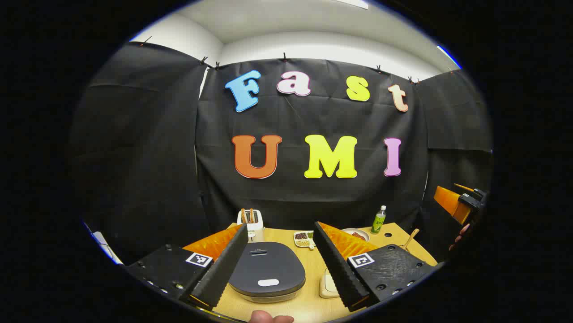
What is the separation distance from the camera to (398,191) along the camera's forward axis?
69.3 centimetres

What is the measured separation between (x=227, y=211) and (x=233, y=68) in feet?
3.810

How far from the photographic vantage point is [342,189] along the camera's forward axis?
0.781 metres

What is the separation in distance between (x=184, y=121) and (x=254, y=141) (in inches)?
19.09

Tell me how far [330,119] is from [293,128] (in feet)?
0.742

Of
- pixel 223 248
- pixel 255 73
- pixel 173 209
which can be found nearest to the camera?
pixel 223 248

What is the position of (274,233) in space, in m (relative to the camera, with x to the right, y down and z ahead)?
(-0.052, 0.431, 0.690)

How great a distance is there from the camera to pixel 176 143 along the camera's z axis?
65.4cm

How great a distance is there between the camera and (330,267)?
0.070 m

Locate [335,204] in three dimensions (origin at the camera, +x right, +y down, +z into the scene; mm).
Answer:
(304, 275, 778)

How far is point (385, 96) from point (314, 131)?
2.116 feet

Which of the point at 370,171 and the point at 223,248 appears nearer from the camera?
the point at 223,248

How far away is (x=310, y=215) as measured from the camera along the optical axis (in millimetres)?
781

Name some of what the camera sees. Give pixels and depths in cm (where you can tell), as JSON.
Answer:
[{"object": "green-labelled bottle", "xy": [378, 220], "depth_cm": 58.7}, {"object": "wooden spoon", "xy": [411, 238]}, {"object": "plate", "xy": [357, 234]}, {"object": "small divided dish", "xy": [304, 239], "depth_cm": 62.9}, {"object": "white toaster", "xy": [254, 227], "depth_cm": 51.5}, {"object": "light oval button", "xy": [268, 282]}]

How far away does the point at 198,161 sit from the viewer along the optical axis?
32.54 inches

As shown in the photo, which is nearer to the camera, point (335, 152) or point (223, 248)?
point (223, 248)

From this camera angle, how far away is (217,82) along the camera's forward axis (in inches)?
31.72

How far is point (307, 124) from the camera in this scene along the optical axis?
782mm
